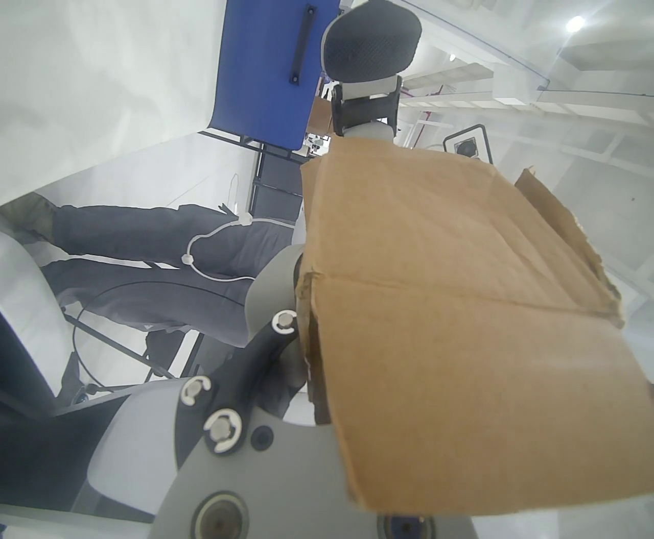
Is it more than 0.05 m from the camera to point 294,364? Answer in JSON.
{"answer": true}
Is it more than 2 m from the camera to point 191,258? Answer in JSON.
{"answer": false}
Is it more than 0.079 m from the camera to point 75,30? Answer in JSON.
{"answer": true}
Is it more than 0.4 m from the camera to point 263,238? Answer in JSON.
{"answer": true}
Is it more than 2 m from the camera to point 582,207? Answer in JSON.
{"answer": true}
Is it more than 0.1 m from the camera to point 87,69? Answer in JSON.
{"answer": true}
